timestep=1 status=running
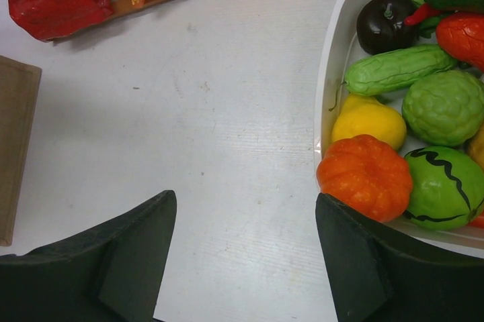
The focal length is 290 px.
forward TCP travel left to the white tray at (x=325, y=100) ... 159 millimeters
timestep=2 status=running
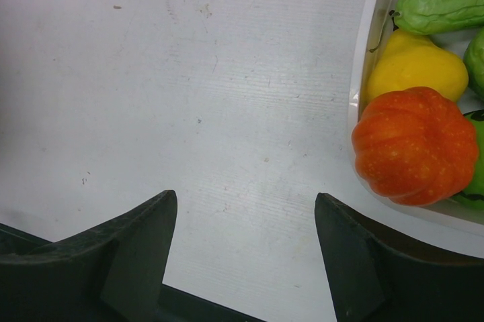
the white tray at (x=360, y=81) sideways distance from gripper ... right: 88 millimeters
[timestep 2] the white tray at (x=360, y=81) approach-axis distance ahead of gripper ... 108 millimeters
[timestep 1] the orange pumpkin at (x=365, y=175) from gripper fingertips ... 131 millimeters
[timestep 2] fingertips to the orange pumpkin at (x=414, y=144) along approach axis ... 38 millimeters
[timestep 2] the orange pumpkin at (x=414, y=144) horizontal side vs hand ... right
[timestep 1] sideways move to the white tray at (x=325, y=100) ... right: 81 millimeters
